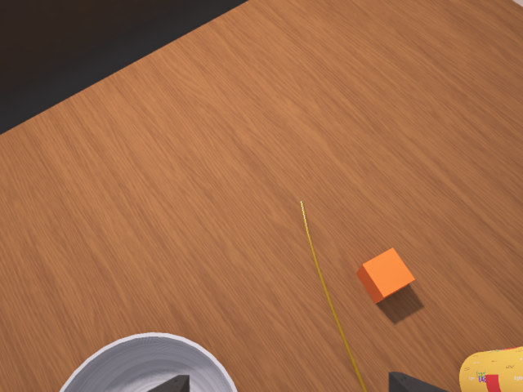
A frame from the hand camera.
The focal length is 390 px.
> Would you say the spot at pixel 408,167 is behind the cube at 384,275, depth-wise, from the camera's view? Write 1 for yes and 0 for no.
1
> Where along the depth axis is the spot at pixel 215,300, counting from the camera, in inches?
15.0 inches.
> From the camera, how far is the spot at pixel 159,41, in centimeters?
56.9 centimeters.
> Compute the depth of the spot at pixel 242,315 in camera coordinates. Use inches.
14.8 inches.
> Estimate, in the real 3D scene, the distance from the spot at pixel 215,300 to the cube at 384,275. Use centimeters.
16.1 centimeters.
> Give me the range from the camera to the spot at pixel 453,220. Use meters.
0.407 meters.
